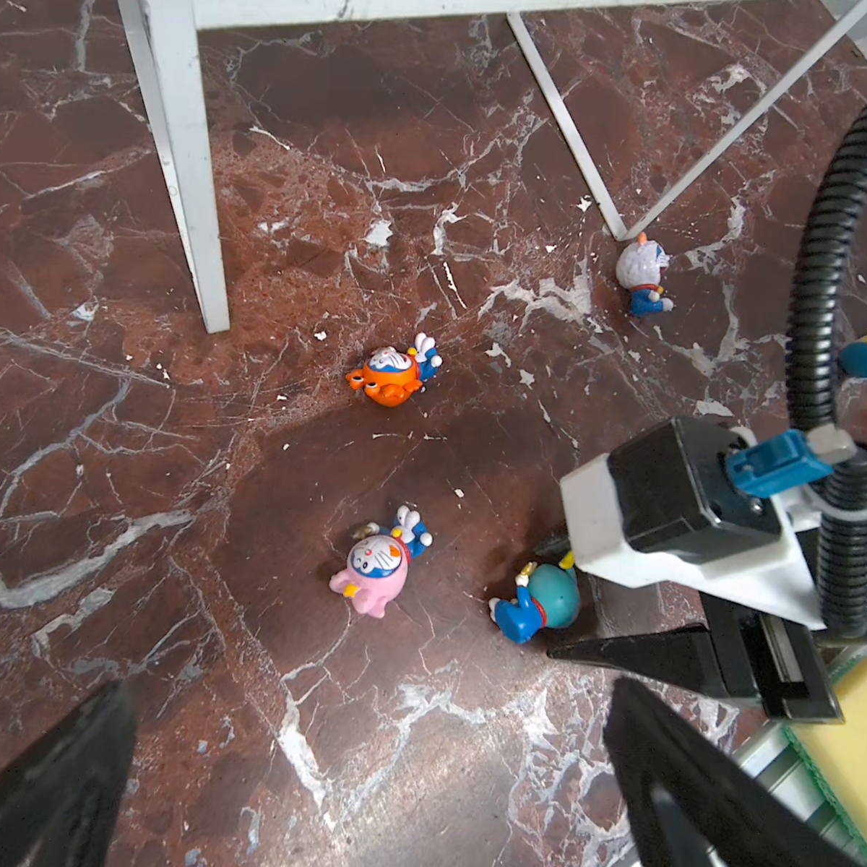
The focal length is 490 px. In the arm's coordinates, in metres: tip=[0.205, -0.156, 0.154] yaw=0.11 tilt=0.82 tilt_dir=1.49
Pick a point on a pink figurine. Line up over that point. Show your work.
Pink figurine: at (370, 579)
Where the gripper would land: (303, 652)
Offset right in the image ≈ 0.027 m
Offset up in the image ≈ 0.030 m
Image right, in the arm's axes = (cos(yaw), sin(yaw)) = (cos(0.11), sin(0.11)) = (0.994, 0.110)
Image up, in the arm's axes = (-sin(yaw), cos(yaw)) = (-0.110, 0.994)
Move = offset right · image right + offset up · image up = 0.027 · (0.994, 0.110) + 0.030 · (-0.110, 0.994) = (0.024, 0.033) m
Goal = tip + move = (0.205, -0.156) + (0.024, 0.033) = (0.229, -0.123) m
Length of the move = √(0.024² + 0.033²) = 0.041 m
Lined up already (within 0.02 m)? 0.041 ≥ 0.02, so no
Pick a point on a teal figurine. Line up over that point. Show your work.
Teal figurine: at (548, 591)
Where the gripper would land: (303, 652)
Offset right in the image ≈ 0.117 m
Offset up in the image ≈ 0.025 m
Image right, in the arm's axes = (cos(yaw), sin(yaw)) = (cos(0.11), sin(0.11)) = (0.994, 0.110)
Image up, in the arm's axes = (-sin(yaw), cos(yaw)) = (-0.110, 0.994)
Move = offset right · image right + offset up · image up = 0.117 · (0.994, 0.110) + 0.025 · (-0.110, 0.994) = (0.114, 0.038) m
Goal = tip + move = (0.205, -0.156) + (0.114, 0.038) = (0.319, -0.118) m
Length of the move = √(0.114² + 0.038²) = 0.120 m
Lined up already (within 0.02 m)? 0.120 ≥ 0.02, so no
